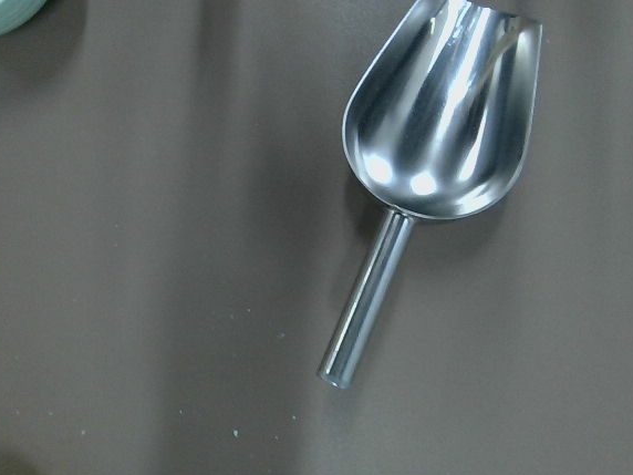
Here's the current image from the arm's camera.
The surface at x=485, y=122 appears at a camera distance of 28cm.
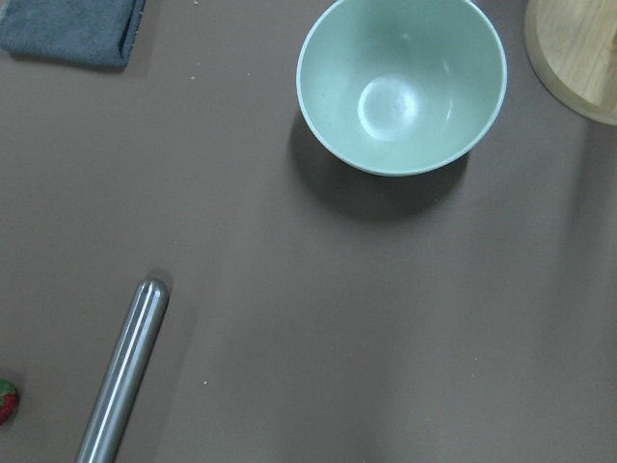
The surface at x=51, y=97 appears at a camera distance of 38cm.
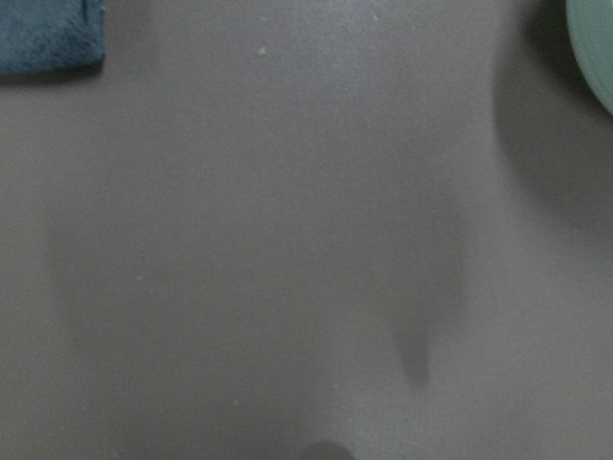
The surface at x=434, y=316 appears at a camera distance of 19cm.
